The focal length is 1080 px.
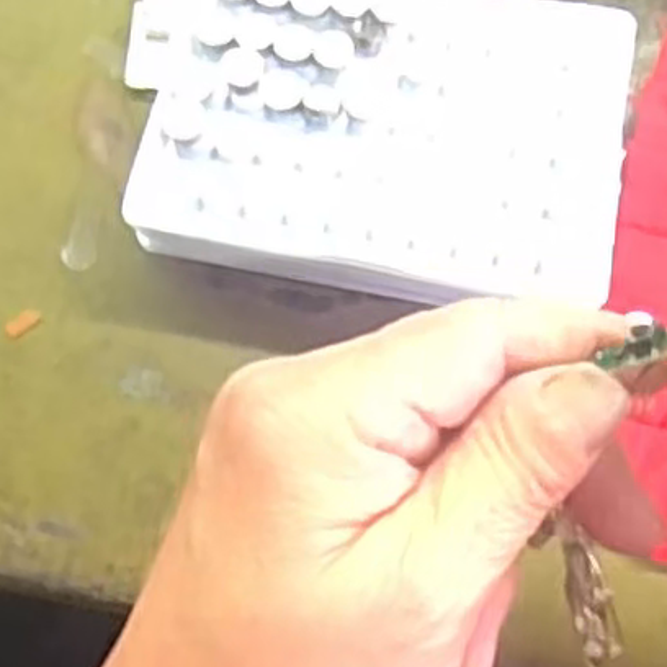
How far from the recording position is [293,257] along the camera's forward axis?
0.293m

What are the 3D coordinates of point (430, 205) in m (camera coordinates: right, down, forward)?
(0.027, -0.035, 0.296)

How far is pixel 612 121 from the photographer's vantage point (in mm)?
302

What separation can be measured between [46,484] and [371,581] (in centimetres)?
14.8

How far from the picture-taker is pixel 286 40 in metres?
0.304

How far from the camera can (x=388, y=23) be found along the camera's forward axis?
31.0cm

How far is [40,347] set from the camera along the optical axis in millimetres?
314

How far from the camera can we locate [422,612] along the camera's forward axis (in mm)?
183

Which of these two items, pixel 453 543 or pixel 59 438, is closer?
pixel 453 543

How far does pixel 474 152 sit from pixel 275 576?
15.6 cm

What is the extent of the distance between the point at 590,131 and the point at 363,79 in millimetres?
67

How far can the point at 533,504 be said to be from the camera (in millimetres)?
193

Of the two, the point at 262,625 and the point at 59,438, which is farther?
the point at 59,438

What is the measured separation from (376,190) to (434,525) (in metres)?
0.132

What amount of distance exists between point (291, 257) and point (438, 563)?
0.126 metres

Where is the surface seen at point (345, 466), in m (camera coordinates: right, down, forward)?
(0.002, 0.022, 0.186)

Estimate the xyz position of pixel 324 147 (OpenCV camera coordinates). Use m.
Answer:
(-0.003, -0.052, 0.300)

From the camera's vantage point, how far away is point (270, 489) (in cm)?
18.5

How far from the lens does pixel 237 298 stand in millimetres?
321

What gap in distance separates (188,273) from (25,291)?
0.154ft
